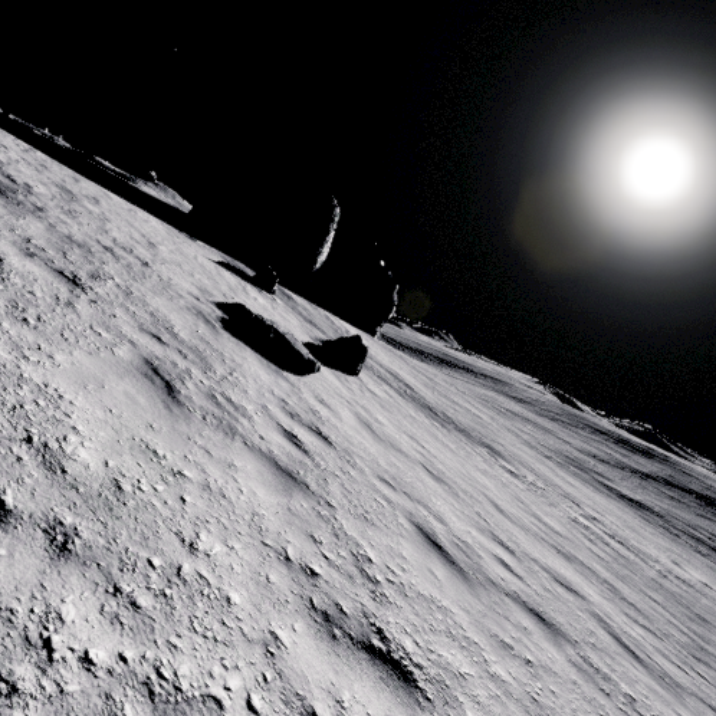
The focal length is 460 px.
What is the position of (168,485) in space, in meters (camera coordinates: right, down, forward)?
(-1.46, 0.98, 3.57)

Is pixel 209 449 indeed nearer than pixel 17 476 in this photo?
No

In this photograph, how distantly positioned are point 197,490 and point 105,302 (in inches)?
147

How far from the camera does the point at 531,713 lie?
4.18 m

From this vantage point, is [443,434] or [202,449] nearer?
[202,449]

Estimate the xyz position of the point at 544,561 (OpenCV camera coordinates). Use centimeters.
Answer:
(379, 414, 960)

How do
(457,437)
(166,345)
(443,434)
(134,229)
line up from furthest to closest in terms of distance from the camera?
(457,437)
(443,434)
(134,229)
(166,345)

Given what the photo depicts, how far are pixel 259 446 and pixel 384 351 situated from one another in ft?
95.2

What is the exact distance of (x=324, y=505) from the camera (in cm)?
516

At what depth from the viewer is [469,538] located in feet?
25.3

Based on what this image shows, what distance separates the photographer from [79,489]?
292 centimetres

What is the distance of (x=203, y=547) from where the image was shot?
321 centimetres

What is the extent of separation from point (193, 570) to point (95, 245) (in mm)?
7779

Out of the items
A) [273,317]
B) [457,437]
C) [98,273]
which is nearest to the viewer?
[98,273]

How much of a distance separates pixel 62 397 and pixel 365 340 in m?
29.8

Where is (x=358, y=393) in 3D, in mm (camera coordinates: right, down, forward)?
(13, 1025, 13550)

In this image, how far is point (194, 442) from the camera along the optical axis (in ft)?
14.6

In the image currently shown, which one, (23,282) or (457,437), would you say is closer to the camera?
(23,282)

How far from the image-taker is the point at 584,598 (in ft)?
29.2

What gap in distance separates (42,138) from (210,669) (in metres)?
23.3

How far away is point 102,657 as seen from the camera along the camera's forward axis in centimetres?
212

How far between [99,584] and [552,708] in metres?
4.36

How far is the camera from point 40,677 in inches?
74.3
